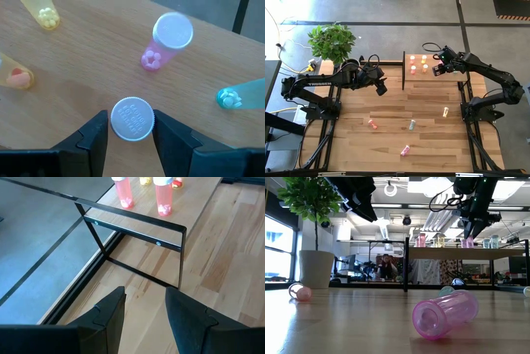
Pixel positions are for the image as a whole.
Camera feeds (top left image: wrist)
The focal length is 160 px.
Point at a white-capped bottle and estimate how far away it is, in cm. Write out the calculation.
Location: (132, 118)
Edges: (132, 96), (132, 141)
Size in the image = 141 - 96 = 45 px
True size ≈ 2.5 cm
Distance from the camera = focal length × true size / size in the image = 160 × 2.5 / 45 = 8.9 cm
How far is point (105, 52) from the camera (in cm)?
16.7
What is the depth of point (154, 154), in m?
0.15
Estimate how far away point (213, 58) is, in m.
0.17
